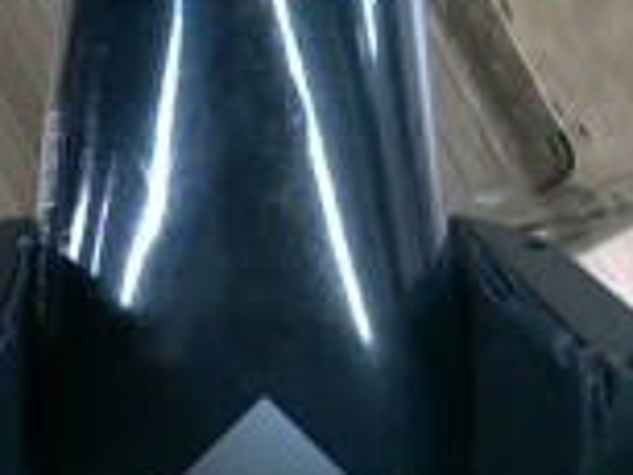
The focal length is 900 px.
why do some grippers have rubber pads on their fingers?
Rubber adds friction and a bit of give, so objects are less likely to slip or get scratched.
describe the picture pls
A blurry close-up of a glossy black object with bright streaks of reflected light, sitting between two dark gripper jaws over a tan background.
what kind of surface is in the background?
It's a tan or light brown surface with faint lines, possibly wood.
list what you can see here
A large shiny black object, dark gripper jaws on both sides, a grey pointed shape at the bottom edge, and what looks like a clear plastic item at the upper right.
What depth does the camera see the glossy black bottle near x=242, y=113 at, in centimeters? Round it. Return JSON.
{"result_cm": 8}
